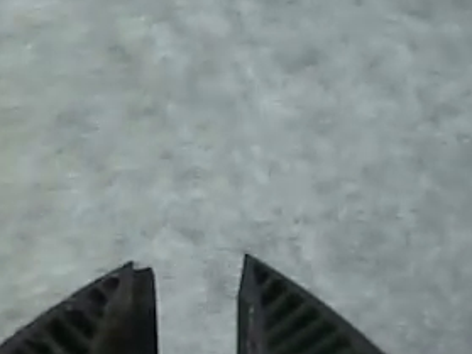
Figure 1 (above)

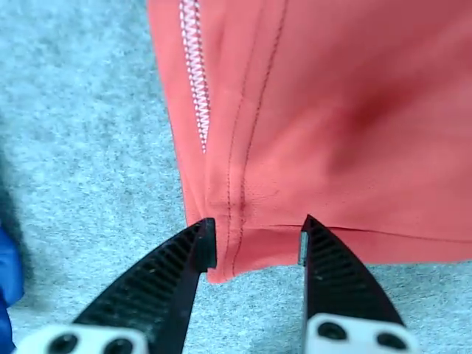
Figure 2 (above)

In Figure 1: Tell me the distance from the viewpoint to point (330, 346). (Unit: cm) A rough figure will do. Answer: 11 cm
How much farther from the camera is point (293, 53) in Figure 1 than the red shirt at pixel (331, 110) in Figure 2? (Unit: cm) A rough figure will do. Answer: 13 cm
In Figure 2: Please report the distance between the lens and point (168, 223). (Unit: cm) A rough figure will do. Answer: 18 cm
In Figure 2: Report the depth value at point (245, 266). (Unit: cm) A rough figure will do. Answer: 18 cm
